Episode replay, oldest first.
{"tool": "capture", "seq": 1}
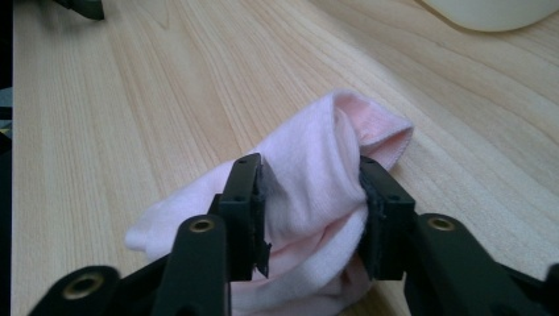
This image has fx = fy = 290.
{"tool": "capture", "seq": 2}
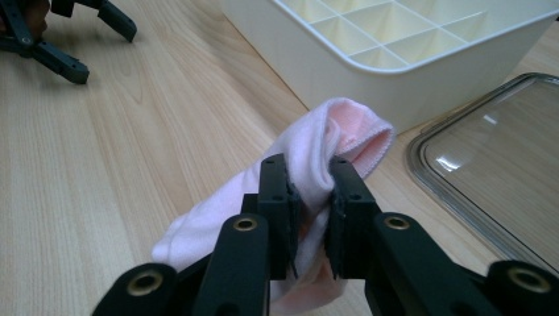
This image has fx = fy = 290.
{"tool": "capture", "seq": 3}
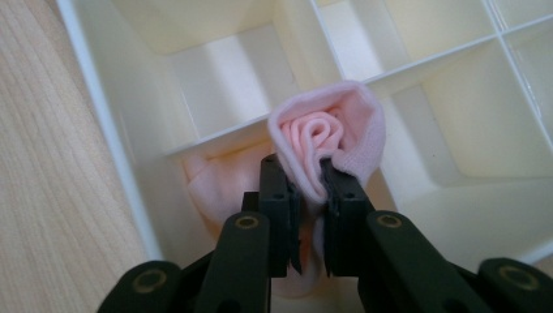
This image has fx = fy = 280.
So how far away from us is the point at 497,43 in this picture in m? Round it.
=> 0.11 meters.
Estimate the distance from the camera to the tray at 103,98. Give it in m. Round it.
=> 0.06 meters.
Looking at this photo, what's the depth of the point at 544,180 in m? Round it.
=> 0.11 meters.
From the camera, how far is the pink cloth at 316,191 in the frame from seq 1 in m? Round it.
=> 0.08 meters.
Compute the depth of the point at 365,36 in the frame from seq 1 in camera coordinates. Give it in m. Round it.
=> 0.15 meters.
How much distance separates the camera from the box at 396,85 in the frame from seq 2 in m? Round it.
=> 0.17 meters.
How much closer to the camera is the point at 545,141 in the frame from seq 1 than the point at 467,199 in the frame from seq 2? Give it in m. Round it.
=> 0.09 meters.
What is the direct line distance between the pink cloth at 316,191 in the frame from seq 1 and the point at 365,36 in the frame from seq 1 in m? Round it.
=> 0.11 meters.
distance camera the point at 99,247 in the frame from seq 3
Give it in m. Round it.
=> 0.13 meters.
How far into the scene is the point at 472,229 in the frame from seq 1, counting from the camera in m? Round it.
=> 0.10 meters.
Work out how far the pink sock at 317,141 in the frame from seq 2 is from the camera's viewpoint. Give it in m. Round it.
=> 0.09 meters.
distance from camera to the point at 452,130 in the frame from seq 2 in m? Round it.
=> 0.23 meters.
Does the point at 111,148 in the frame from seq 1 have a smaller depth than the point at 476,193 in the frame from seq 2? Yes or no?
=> Yes.
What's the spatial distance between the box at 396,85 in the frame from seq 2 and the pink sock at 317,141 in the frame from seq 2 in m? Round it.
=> 0.10 meters.
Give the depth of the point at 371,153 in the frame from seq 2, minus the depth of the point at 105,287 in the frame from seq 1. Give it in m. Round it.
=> 0.05 meters.
